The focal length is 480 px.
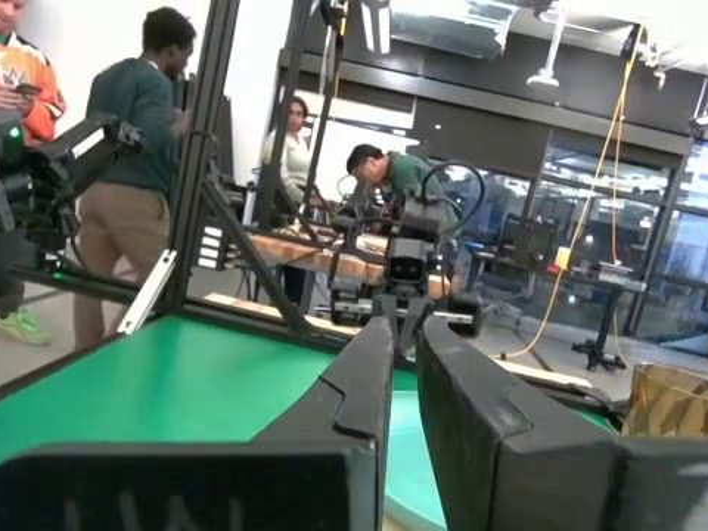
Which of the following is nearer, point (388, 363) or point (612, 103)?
point (388, 363)

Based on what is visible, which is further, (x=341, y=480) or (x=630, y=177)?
(x=630, y=177)

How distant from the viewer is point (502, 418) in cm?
6.3

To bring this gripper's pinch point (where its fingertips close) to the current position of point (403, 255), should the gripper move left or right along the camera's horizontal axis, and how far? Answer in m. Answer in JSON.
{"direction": "right", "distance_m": 0.046}

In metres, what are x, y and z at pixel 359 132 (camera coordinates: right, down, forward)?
(0.050, -1.209, 4.347)

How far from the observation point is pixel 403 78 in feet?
13.934

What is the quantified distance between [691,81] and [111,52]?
4716 mm

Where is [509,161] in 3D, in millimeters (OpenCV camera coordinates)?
(1401, -935, 4268)

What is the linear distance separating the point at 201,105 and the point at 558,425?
761mm

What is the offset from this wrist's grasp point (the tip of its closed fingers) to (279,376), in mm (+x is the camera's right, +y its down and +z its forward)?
(-109, 126, 516)

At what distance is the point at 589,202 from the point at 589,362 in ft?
4.686

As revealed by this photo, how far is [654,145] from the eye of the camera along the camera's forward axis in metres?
4.171

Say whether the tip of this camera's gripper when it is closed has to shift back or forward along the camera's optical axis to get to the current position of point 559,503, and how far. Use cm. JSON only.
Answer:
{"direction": "back", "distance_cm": 6.4}

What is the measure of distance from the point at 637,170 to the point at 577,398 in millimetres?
4284

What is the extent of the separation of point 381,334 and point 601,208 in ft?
15.733

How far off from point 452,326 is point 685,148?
467.3 centimetres

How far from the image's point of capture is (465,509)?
7.2cm

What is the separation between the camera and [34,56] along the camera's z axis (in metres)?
1.901

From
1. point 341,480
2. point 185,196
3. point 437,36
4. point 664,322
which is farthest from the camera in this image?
point 664,322

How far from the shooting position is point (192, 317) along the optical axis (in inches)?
30.38

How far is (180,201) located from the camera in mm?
746

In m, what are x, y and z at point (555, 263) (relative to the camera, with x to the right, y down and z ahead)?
(1.588, -0.018, 3.735)

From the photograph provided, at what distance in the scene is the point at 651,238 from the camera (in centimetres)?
431.4

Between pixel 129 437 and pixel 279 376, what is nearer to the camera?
pixel 129 437

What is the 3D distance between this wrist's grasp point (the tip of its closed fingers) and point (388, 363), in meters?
0.028

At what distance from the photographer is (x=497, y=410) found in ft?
0.212

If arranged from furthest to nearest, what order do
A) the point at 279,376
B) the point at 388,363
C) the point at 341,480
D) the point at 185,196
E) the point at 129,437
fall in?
the point at 185,196 > the point at 279,376 > the point at 129,437 > the point at 388,363 > the point at 341,480
